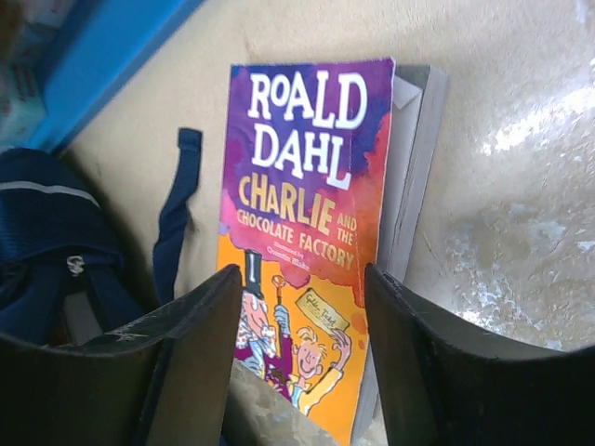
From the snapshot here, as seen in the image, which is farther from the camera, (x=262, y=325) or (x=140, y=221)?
(x=140, y=221)

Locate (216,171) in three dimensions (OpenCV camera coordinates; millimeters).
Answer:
(-64, -41, 262)

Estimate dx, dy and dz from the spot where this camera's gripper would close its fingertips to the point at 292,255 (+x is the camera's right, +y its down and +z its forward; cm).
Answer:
(-0.6, -0.3, 5.7)

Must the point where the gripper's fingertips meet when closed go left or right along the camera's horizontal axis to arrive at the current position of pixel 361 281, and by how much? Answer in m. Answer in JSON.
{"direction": "right", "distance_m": 0.029}

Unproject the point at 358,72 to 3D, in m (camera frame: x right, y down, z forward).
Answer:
(0.024, -0.070, 0.162)

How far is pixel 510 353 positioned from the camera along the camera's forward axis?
0.203ft

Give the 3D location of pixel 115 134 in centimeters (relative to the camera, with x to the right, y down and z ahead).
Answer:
(-17.2, -8.6, 33.0)

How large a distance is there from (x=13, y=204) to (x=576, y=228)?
1.205ft

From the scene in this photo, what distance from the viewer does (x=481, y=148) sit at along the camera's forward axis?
16.2 centimetres

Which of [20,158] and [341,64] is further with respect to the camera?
[20,158]

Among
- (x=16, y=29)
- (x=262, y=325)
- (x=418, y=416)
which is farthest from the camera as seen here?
(x=16, y=29)

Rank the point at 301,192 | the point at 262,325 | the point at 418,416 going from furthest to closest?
the point at 262,325 → the point at 301,192 → the point at 418,416

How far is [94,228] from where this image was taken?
306 millimetres

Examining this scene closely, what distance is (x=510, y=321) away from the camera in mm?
167

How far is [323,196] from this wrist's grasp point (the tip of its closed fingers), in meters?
0.050

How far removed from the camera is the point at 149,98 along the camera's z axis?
29.3 cm

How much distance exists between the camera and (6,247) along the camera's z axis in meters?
0.260

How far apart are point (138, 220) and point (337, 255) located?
225mm

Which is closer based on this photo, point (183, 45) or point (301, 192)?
point (301, 192)

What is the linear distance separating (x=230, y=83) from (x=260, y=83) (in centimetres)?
2.9

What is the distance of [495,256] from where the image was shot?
0.166 m

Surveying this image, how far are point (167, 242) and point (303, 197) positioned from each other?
0.411 feet

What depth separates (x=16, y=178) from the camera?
12.10 inches

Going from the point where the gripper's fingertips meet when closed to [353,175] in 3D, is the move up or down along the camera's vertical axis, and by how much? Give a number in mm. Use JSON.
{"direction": "up", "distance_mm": 43}

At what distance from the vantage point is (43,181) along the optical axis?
1.032 ft

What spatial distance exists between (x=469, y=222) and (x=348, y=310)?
72 millimetres

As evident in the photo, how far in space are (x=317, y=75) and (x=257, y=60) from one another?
0.066m
